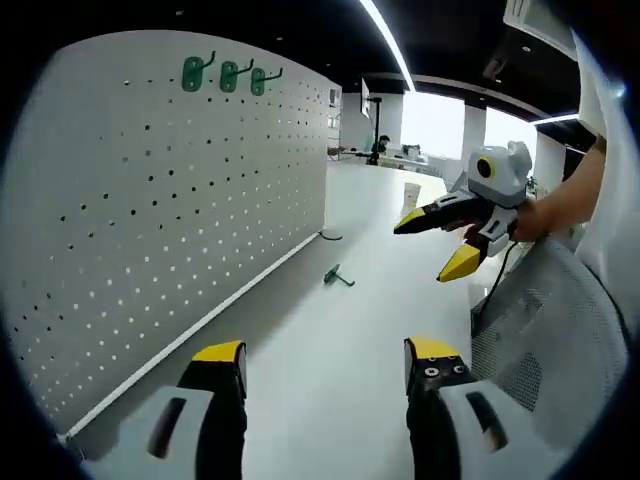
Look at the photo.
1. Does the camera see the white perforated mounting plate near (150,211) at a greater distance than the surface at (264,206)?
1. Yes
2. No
2.
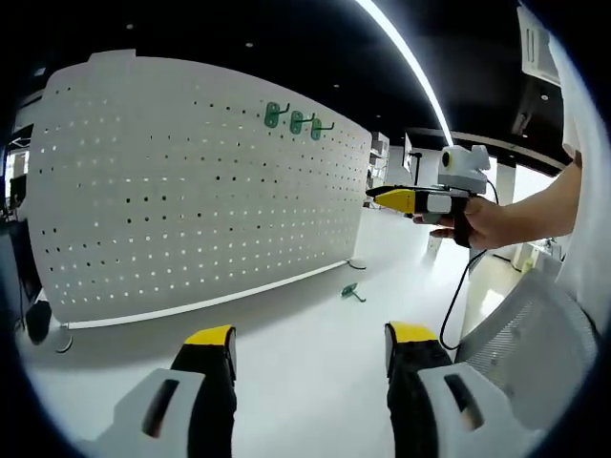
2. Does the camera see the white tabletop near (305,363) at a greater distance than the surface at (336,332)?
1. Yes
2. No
2.
